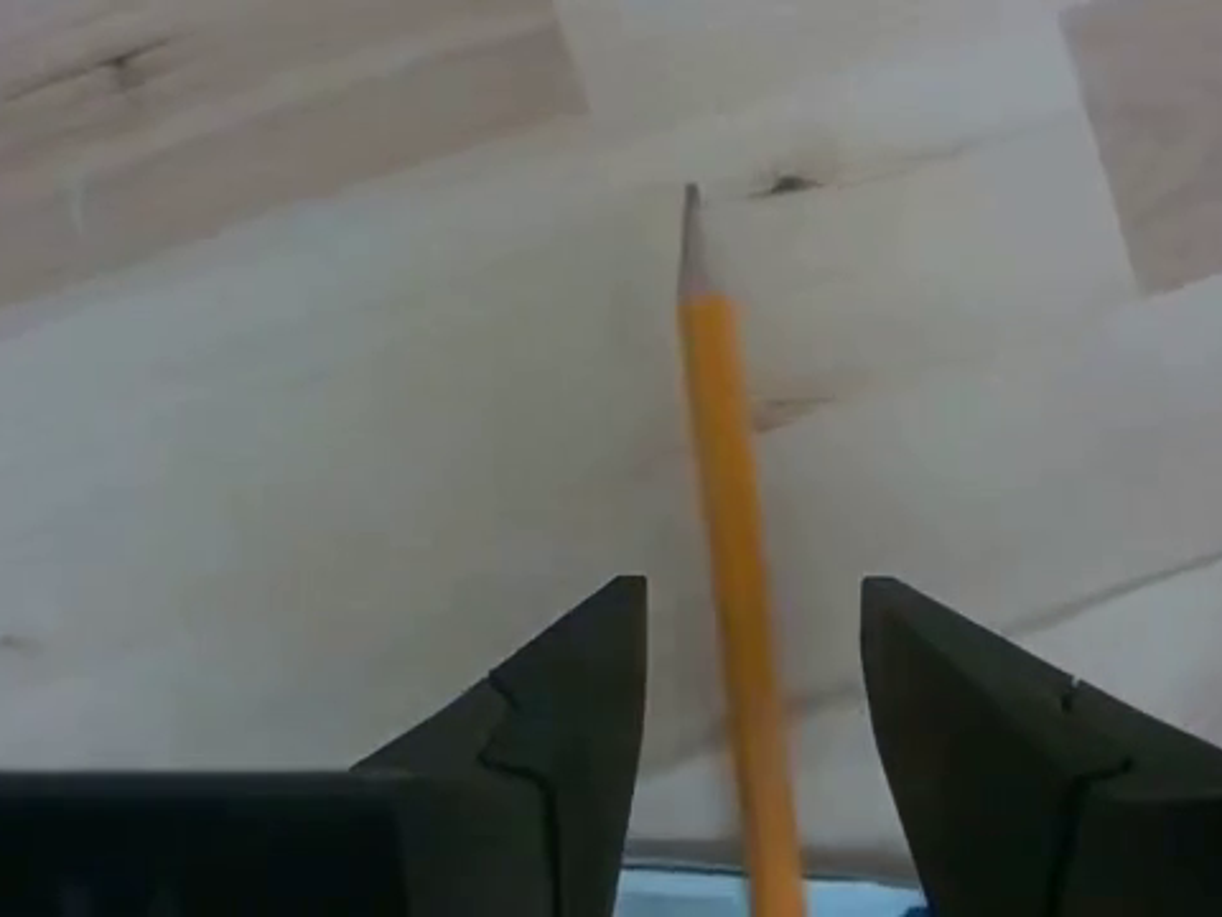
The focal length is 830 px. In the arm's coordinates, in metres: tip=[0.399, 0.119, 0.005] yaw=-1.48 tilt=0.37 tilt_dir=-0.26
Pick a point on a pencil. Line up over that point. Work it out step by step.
Pencil: at (726, 485)
Where the gripper would land: (736, 585)
Offset right in the image ≈ -0.002 m
Offset up in the image ≈ 0.015 m
Image right, in the arm's axes = (cos(yaw), sin(yaw)) = (cos(-1.48), sin(-1.48)) = (0.091, -0.996)
Image up, in the arm's axes = (-sin(yaw), cos(yaw)) = (0.996, 0.091)
Move = offset right · image right + offset up · image up = -0.002 · (0.091, -0.996) + 0.015 · (0.996, 0.091) = (0.015, 0.003) m
Goal = tip + move = (0.399, 0.119) + (0.015, 0.003) = (0.414, 0.122) m
Length of the move = √(0.015² + 0.003²) = 0.015 m
Lined up before moving (within 0.02 m)? 0.015 < 0.02, so yes
